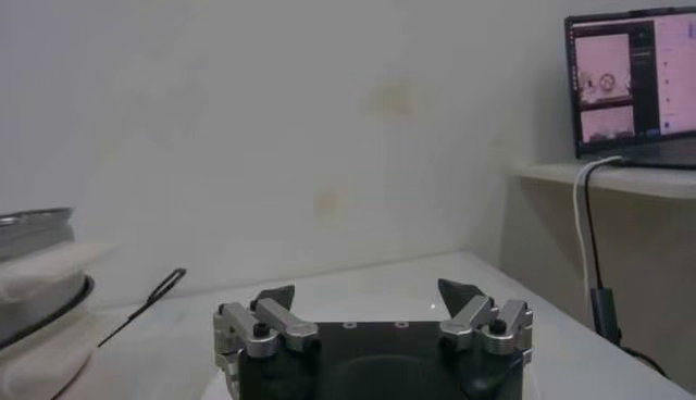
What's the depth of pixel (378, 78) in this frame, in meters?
approx. 0.682 m
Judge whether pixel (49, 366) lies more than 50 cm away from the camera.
no
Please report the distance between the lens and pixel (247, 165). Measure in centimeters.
approx. 67.1 cm
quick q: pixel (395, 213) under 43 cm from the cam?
no
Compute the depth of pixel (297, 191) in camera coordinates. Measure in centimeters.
approx. 69.1 cm
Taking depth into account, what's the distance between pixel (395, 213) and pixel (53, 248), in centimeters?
approx. 55.7 cm
